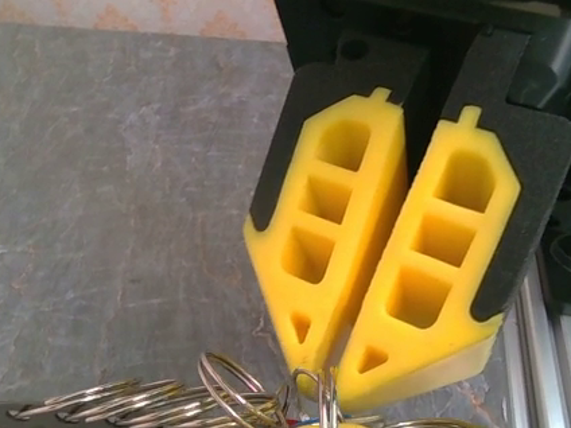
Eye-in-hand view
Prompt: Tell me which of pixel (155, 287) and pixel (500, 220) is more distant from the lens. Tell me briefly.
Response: Of pixel (155, 287) and pixel (500, 220), the one sitting further away is pixel (155, 287).

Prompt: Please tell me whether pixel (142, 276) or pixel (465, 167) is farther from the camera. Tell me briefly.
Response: Checking pixel (142, 276) against pixel (465, 167), the farther from the camera turns out to be pixel (142, 276).

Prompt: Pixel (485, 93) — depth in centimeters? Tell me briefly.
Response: Looking through the camera, pixel (485, 93) is about 10.1 cm away.

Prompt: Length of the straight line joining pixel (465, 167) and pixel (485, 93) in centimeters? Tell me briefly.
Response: The real-world distance between pixel (465, 167) and pixel (485, 93) is approximately 1.4 cm.

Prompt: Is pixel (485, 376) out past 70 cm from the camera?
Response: No

